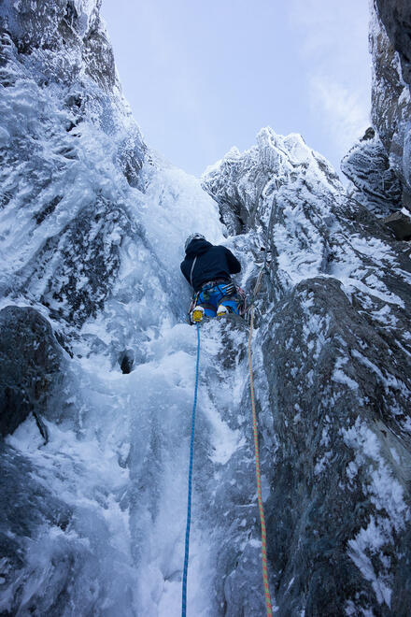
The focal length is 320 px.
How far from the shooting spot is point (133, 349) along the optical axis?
348 cm

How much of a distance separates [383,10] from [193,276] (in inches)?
167

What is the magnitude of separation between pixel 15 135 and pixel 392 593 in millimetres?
5180

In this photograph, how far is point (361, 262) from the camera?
3205 mm

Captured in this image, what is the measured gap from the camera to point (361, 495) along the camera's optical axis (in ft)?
4.80

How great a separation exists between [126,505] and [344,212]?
12.7ft

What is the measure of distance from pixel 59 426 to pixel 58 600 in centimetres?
108

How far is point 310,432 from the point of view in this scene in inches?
75.3

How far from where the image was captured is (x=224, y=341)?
146 inches

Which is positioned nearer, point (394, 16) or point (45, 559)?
point (45, 559)

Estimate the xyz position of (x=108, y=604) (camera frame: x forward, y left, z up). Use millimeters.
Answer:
(1647, 502, -1535)

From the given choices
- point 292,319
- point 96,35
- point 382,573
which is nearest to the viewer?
point 382,573

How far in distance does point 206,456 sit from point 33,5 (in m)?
7.03

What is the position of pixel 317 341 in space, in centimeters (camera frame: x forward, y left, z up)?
(222, -78, -23)

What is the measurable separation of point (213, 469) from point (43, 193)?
137 inches

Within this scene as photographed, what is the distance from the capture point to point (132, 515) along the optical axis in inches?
82.0

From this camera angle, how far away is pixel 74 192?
402 cm

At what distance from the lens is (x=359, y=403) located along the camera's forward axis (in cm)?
171

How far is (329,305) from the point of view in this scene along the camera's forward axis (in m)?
2.38

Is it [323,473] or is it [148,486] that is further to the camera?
[148,486]

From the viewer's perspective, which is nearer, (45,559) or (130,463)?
(45,559)

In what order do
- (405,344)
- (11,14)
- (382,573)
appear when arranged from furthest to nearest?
(11,14) → (405,344) → (382,573)

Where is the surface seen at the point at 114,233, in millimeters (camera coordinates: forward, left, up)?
(4340, 1246, 1028)
